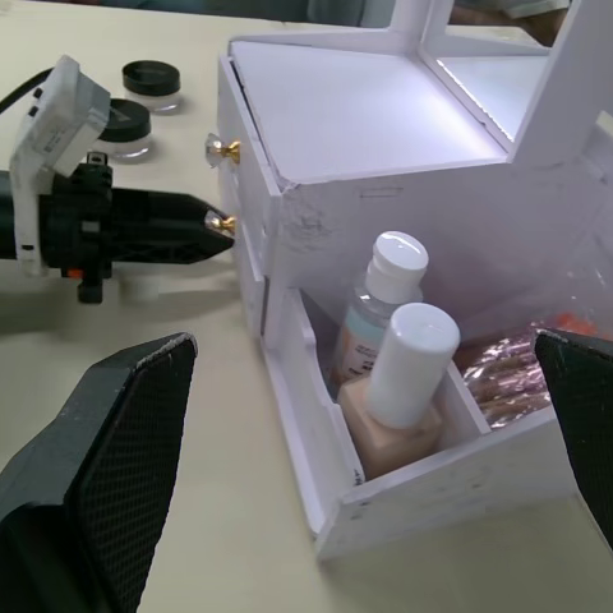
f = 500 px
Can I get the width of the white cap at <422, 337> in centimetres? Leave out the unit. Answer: 2.3
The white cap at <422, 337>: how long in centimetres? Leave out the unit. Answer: 4.7
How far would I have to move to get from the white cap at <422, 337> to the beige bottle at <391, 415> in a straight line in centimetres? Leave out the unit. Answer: 3.4
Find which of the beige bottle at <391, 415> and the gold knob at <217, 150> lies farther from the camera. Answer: gold knob
